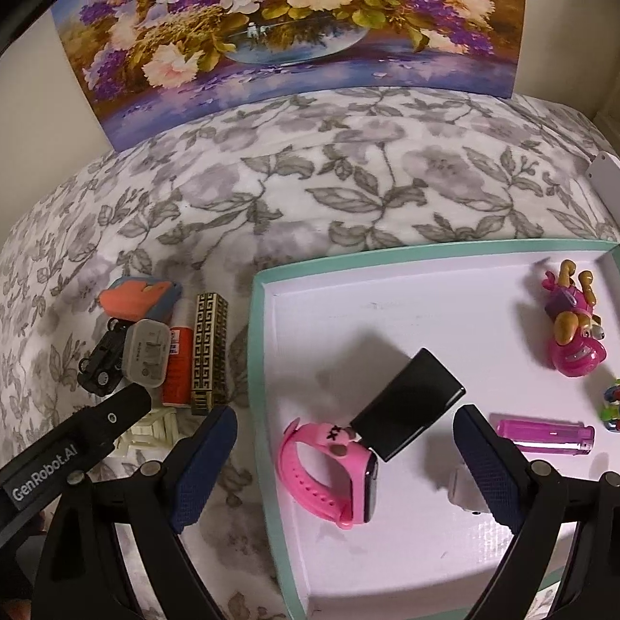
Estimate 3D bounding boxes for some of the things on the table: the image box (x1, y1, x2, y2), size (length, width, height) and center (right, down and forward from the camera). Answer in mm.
- patterned gold black box: [192, 293, 228, 415]; [77, 19, 19]; [-64, 28, 182] mm

